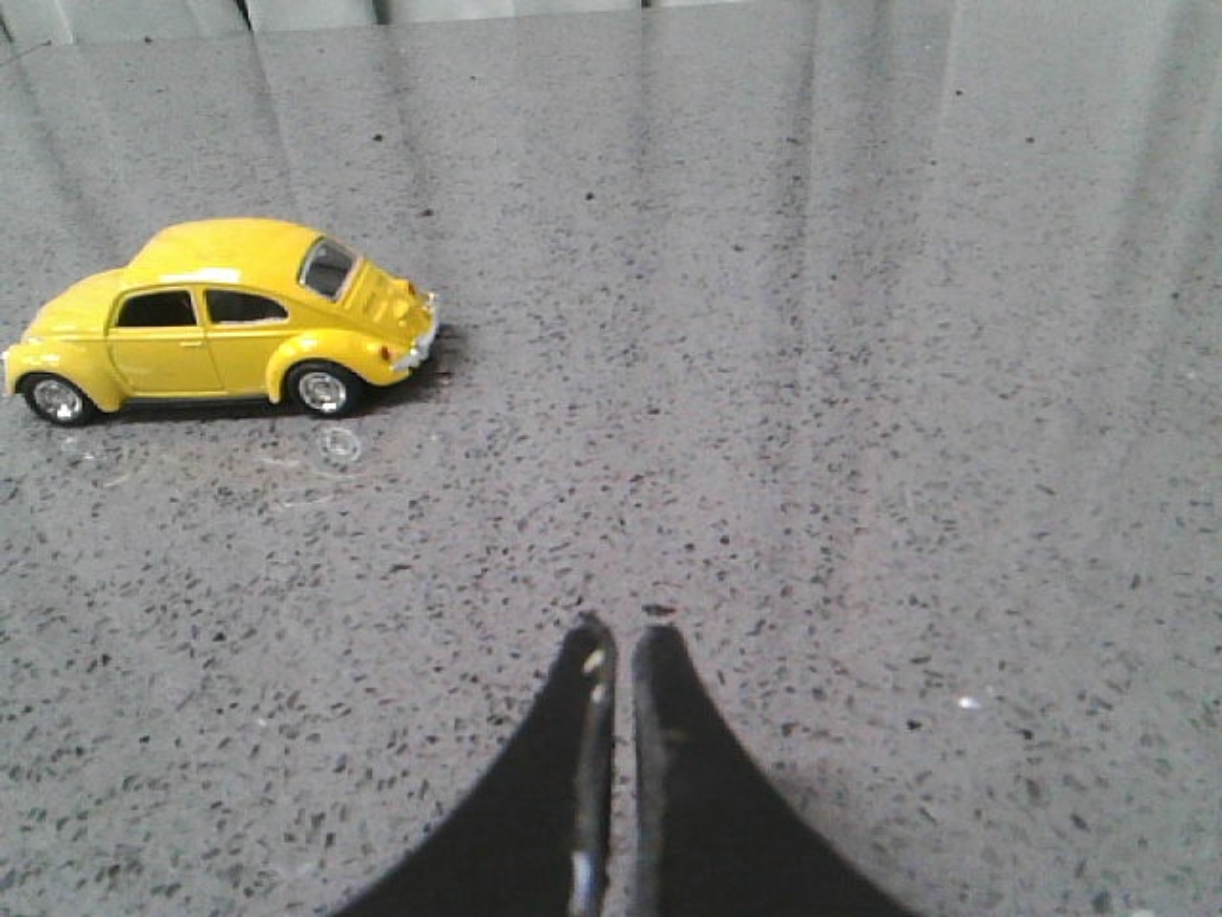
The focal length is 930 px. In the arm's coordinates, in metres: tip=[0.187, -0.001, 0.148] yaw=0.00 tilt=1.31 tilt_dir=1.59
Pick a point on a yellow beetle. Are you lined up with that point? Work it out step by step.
Yellow beetle: at (220, 318)
Spot straight below the gripper: (656, 871)
Gap right in the image ≈ -0.096 m
Gap up in the image ≈ 0.130 m
Image right, in the arm's axes = (cos(yaw), sin(yaw)) = (cos(0.00), sin(0.00)) = (1.000, 0.000)
Image up, in the arm's axes = (-sin(yaw), cos(yaw)) = (0.000, 1.000)
Move = gap right × image right + gap up × image up = -0.096 × (1.000, 0.000) + 0.130 × (0.000, 1.000) = (-0.096, 0.130) m
Goal = tip + move = (0.187, -0.001) + (-0.096, 0.130) = (0.091, 0.129) m
Distance to move = √((-0.096)² + 0.130²) = 0.162 m
Lined up (within 0.02 m)? 0.162 ≥ 0.02, so no
